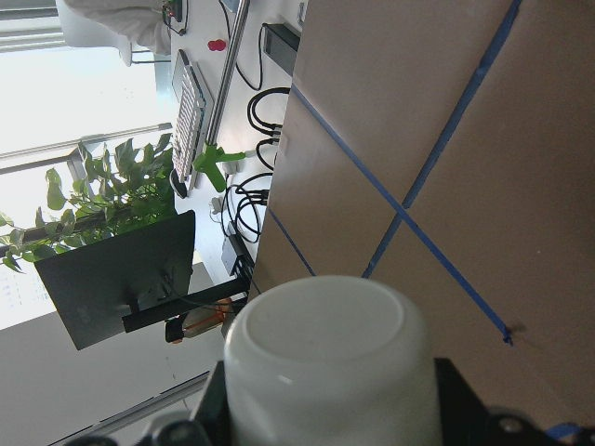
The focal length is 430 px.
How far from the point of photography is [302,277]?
2.343 feet

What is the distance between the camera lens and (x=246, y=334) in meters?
0.113

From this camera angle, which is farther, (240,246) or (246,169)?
(240,246)

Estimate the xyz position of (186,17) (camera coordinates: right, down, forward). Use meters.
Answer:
(-0.266, -0.485, 1.017)

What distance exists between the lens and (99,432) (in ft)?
3.613

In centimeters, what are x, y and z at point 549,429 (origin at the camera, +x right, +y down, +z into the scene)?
(22.1, 18.2, 37.8)

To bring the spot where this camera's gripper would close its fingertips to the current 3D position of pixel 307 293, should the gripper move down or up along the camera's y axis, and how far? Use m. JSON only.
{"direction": "up", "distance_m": 0.037}

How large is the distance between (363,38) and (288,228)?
1.130ft

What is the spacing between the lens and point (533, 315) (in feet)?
1.179

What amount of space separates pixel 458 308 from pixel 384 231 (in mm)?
116

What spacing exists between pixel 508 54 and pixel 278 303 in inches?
11.27

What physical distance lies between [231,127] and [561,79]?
769 mm

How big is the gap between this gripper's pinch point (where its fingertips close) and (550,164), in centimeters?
24.8

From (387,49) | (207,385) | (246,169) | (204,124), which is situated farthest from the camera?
(204,124)

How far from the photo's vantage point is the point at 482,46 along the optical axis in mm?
329

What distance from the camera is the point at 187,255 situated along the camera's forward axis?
1.038 m

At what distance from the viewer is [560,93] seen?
11.47 inches

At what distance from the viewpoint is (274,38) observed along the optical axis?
666mm

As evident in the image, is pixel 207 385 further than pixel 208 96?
No

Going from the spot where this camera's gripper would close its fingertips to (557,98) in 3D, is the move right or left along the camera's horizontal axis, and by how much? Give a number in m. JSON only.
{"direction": "right", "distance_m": 0.164}

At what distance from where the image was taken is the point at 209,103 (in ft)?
3.368

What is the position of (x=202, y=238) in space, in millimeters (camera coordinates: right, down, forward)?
(-326, 51, 1452)

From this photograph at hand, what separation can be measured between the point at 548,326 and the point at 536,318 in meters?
0.010

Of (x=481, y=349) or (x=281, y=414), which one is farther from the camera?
(x=481, y=349)

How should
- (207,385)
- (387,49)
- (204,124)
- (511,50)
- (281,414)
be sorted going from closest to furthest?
1. (281,414)
2. (207,385)
3. (511,50)
4. (387,49)
5. (204,124)

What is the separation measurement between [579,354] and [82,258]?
82.1 centimetres

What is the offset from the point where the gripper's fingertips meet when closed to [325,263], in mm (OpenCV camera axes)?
(27, 2, 474)
